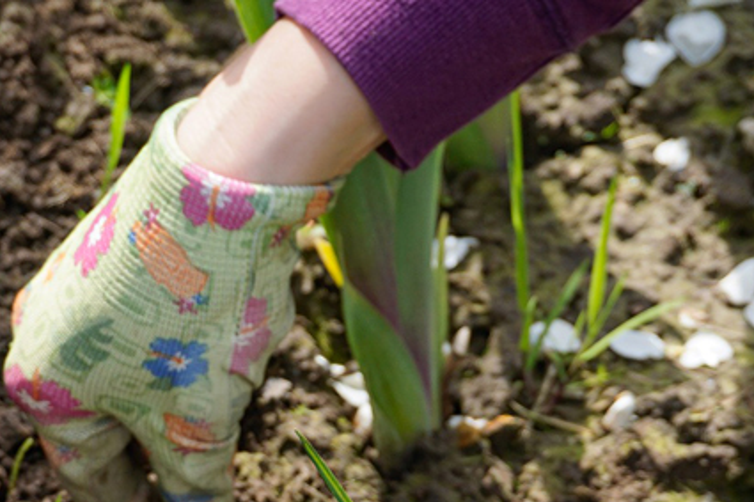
<question>Give me a length estimate for the green grass blade at (518, 217).</question>
<answer>The length of the green grass blade at (518, 217) is about 9.6 cm.</answer>
<question>Determine the distance from the gardening glove at (157, 339) to the green grass blade at (518, 217).</question>
<answer>Going straight from the gardening glove at (157, 339) to the green grass blade at (518, 217) covers 15.7 cm.</answer>
<question>How big is the green seedling at (117, 126) along its longest side?</question>
<answer>Along its longest axis, the green seedling at (117, 126) measures 5.0 cm.</answer>
<question>Let me know the depth of the green seedling at (117, 126).</question>
<answer>In camera coordinates, the green seedling at (117, 126) has a depth of 65.4 cm.</answer>
